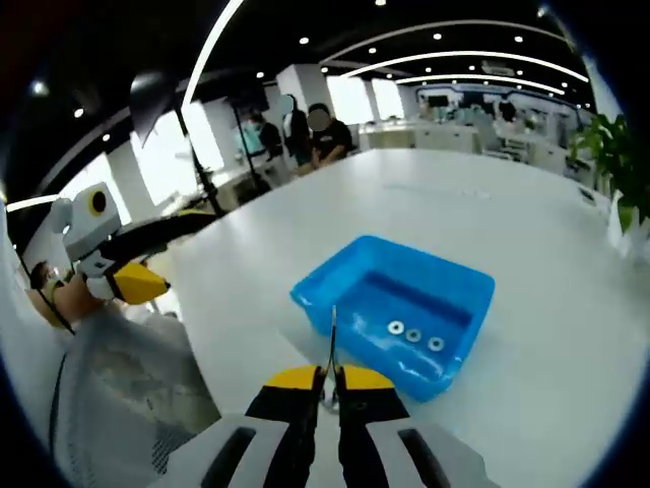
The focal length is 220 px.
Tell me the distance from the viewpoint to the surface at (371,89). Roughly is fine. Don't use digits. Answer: four thousand five hundred thirty-seven millimetres
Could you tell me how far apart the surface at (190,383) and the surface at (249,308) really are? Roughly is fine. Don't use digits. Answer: one hundred forty millimetres
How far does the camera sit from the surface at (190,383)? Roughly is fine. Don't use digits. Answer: one hundred ninety-six millimetres
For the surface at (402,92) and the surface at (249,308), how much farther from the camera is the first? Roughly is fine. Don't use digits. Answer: four thousand five hundred thirty millimetres
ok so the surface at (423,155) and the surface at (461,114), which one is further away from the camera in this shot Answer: the surface at (461,114)
